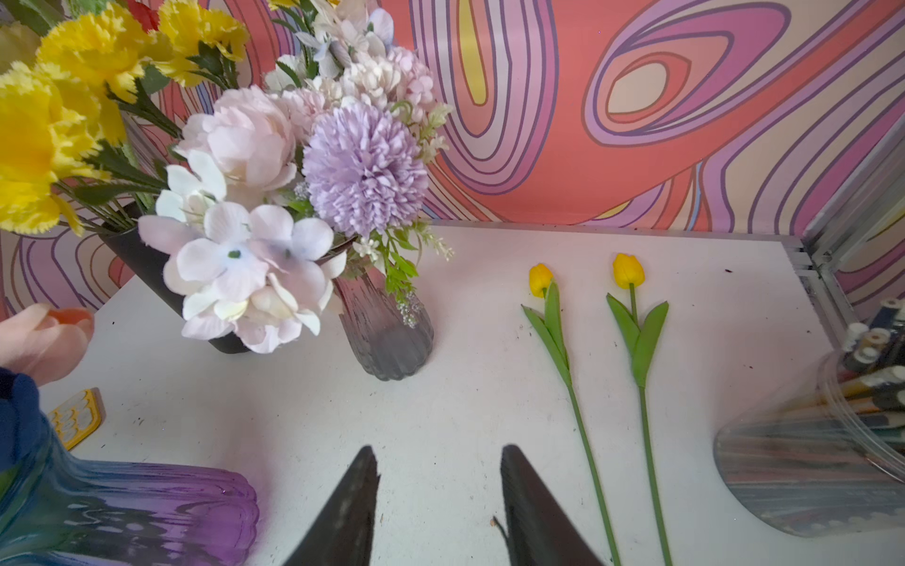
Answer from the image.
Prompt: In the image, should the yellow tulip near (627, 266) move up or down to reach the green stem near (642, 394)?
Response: down

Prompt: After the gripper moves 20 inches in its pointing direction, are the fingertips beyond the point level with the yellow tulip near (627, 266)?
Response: yes

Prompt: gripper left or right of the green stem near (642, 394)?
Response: left

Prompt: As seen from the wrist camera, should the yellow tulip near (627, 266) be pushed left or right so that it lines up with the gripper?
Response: left

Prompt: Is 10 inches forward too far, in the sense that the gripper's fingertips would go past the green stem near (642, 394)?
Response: yes

